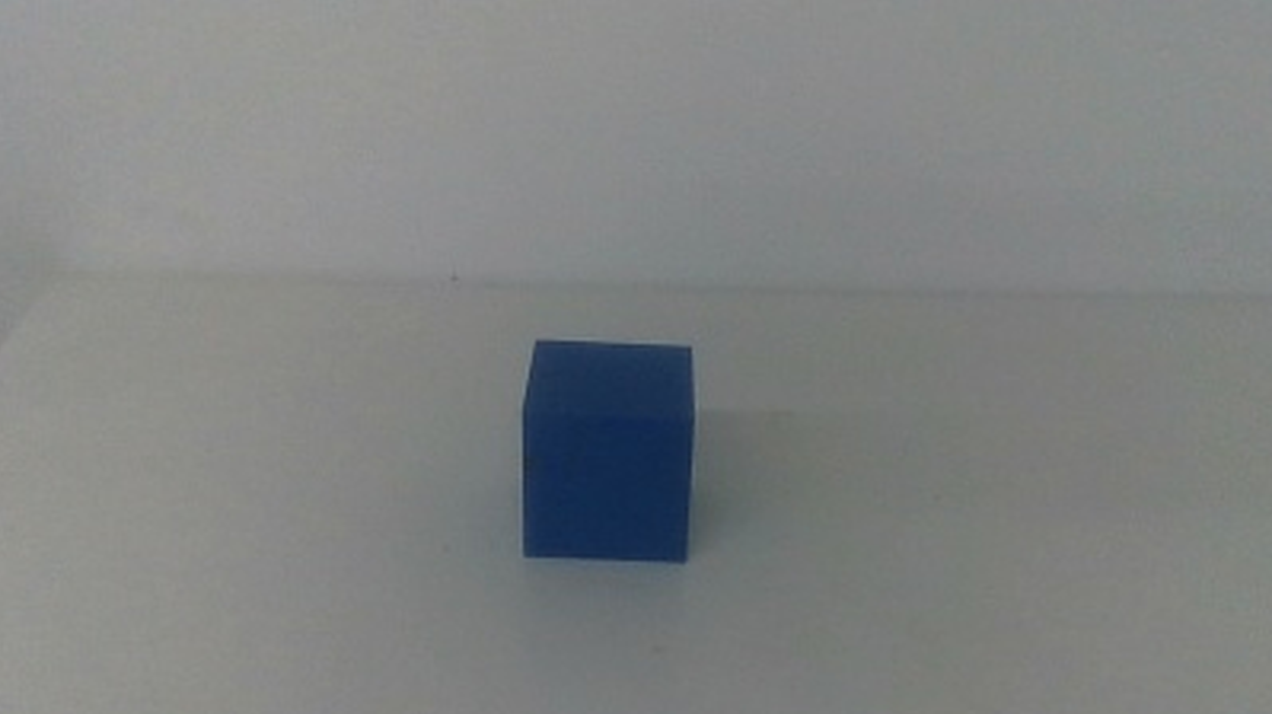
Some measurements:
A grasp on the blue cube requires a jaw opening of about 1.9 in.
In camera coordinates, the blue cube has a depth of 16.7 in.
